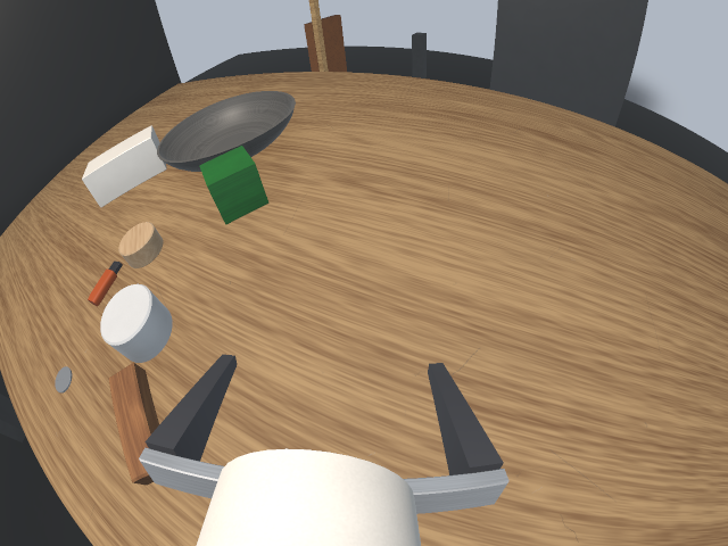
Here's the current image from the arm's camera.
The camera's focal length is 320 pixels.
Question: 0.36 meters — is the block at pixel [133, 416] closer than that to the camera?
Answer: yes

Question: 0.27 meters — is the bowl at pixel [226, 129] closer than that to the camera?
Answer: no

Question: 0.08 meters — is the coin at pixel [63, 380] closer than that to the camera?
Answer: no

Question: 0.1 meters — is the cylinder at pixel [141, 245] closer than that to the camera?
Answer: no

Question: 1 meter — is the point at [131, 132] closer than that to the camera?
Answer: yes

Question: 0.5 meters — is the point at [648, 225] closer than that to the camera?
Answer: yes

